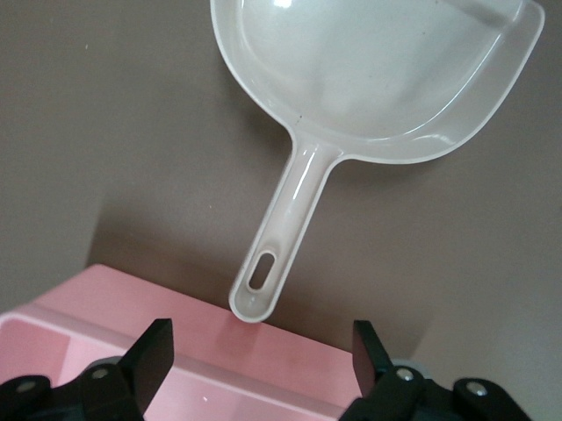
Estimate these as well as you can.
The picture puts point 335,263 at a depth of 31.8 cm.
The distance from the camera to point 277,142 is 28.7 cm.
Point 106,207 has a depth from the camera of 29.9 cm.
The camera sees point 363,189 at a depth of 29.9 cm.
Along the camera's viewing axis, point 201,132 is 28.3 cm out.
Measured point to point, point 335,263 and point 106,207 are 21.1 cm apart.
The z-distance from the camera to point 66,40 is 26.2 cm.
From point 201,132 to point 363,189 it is 14.7 cm.
